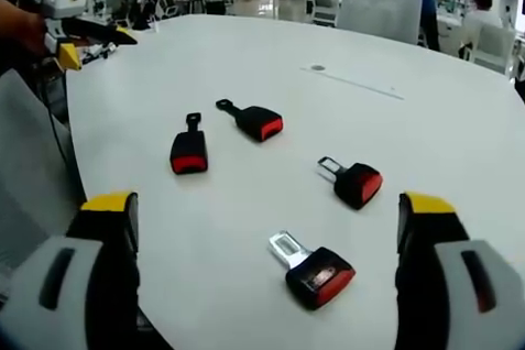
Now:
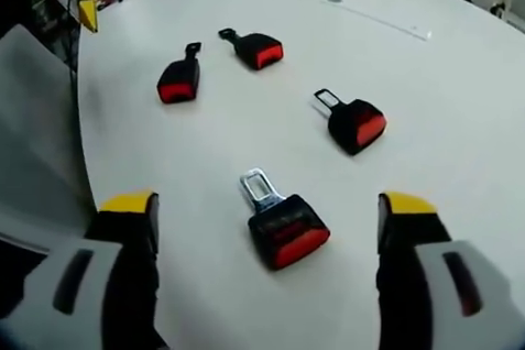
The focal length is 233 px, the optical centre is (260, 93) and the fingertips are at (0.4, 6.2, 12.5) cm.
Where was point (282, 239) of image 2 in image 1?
[317, 284]
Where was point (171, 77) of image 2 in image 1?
[181, 150]
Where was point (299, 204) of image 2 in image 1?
[327, 253]
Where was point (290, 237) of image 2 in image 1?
[324, 280]
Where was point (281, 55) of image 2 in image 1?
[281, 127]
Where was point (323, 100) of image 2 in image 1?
[326, 167]
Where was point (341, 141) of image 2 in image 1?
[347, 199]
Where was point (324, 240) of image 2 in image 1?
[351, 278]
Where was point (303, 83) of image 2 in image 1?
[304, 151]
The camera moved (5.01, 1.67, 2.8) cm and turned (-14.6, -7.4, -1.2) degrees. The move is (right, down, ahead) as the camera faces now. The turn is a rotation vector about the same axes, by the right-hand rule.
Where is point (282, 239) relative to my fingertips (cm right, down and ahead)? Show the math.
Match in image 1: (317, 284)
Lens distortion: too large to triangulate
Estimated depth ≈ 13.4 cm
Right of the camera ≈ 1.5 cm
Down from the camera ≈ 9.8 cm
Offset = (right, down, depth) - fingertips = (1.5, 9.8, 13.4) - (0.4, 6.2, 12.5) = (1.1, 3.6, 0.9) cm
If I closed now, would that point be between the fingertips? no
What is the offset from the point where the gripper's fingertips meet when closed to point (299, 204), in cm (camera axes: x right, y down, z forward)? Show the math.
Match in image 1: (327, 253)
Lens distortion: too large to triangulate
Estimated depth ≈ 15.5 cm
Right of the camera ≈ 2.9 cm
Down from the camera ≈ 8.1 cm
Offset = (right, down, depth) - fingertips = (2.9, 8.1, 15.5) - (0.4, 6.2, 12.5) = (2.5, 1.9, 3.0) cm
If I closed now, would that point be between the fingertips? no
